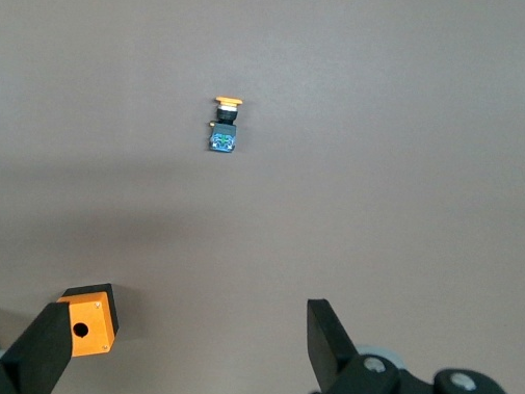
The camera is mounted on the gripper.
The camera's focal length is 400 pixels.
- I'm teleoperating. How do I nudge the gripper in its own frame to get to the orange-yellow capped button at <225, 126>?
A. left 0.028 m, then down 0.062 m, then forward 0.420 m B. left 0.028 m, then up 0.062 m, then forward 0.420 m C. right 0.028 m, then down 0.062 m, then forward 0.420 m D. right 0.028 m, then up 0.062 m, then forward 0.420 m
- D.
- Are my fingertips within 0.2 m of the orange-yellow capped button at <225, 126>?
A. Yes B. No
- B.
